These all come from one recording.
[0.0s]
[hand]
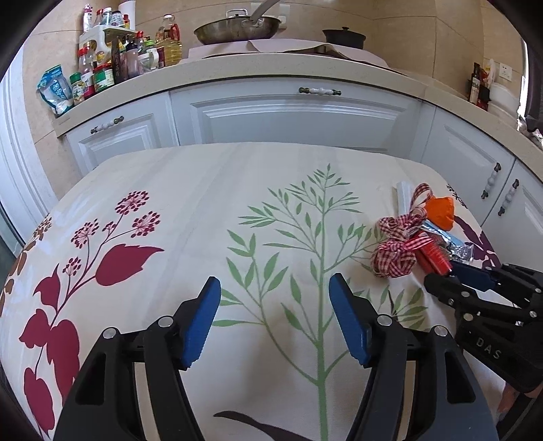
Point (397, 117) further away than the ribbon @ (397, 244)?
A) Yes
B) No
A
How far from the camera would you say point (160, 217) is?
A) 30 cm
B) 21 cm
B
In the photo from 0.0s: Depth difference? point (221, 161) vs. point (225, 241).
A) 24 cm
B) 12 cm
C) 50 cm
B
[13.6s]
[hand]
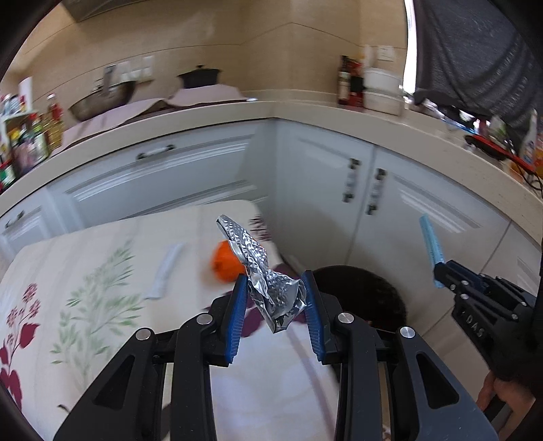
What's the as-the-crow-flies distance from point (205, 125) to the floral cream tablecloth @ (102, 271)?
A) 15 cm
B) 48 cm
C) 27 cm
B
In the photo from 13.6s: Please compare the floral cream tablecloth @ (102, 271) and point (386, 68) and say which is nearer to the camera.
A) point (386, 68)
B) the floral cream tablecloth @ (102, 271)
B
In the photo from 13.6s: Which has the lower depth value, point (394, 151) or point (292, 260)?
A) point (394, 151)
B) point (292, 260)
A
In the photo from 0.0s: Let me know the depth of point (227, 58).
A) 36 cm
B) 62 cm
A
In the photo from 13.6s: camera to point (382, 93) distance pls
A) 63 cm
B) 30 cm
A
